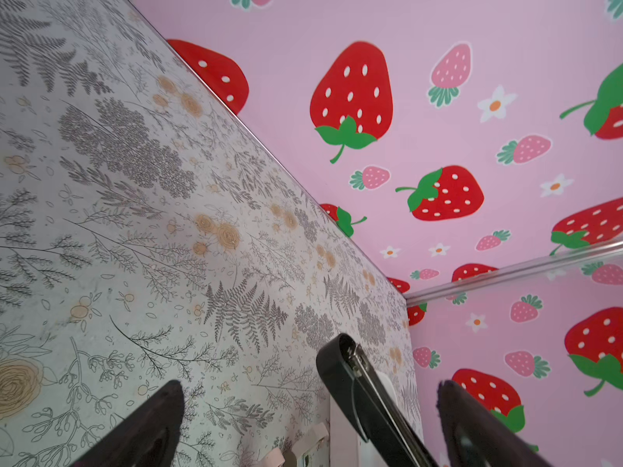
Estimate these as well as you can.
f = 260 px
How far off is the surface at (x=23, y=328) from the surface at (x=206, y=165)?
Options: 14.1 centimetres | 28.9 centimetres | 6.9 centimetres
28.9 centimetres
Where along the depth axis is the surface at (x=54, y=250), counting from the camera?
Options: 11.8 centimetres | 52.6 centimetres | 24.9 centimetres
24.9 centimetres
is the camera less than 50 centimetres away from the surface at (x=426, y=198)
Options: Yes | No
No
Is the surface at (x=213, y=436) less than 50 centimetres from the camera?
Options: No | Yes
Yes
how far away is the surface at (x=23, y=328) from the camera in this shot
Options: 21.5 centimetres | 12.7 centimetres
21.5 centimetres
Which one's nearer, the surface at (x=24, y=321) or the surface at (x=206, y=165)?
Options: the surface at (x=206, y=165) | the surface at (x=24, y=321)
the surface at (x=24, y=321)
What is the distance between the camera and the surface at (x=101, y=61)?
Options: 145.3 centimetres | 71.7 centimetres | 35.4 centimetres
35.4 centimetres
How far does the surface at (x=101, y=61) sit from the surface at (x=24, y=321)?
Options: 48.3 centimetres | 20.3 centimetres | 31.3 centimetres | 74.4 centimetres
31.3 centimetres
